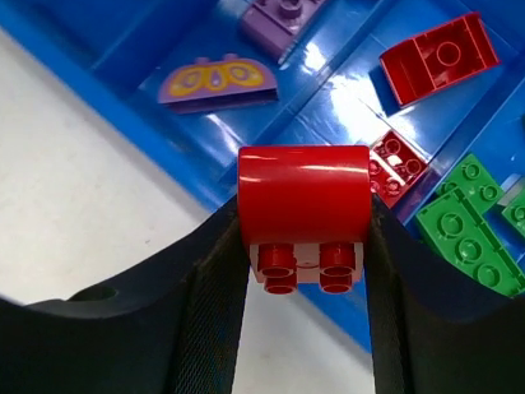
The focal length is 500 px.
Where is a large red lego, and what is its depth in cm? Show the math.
Position in the image: (454, 51)
Edge pixels: (389, 80), (487, 36)
Span in the image = sqrt((487 - 389)**2 + (80 - 36)**2) = 107 px
Actual span ~ 6.0 cm
Distance = focal length * actual span / span in the image = 500 * 6.0 / 107 = 28.0 cm
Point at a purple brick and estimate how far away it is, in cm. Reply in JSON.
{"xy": [279, 14], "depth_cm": 29.1}
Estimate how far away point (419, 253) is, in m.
0.099
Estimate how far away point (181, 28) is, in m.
0.289
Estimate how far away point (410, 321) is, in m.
0.066
